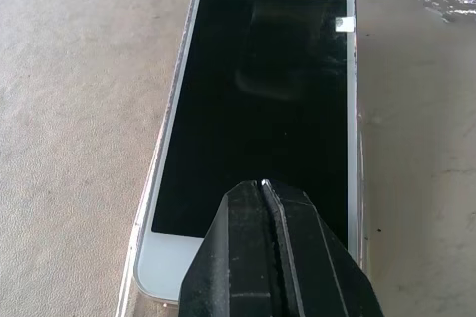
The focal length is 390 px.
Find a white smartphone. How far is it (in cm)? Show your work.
Pixel: (262, 108)
Opposite edges: (160, 134), (357, 126)
Span in the image = sqrt((357 - 160)^2 + (134 - 126)^2) = 197 px
Physical span ≈ 5.9 cm
Depth = focal length * physical span / span in the image = 390 * 5.9 / 197 = 11.7 cm
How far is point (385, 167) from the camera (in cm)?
12.1
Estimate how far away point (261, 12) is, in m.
0.135
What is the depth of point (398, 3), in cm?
16.1
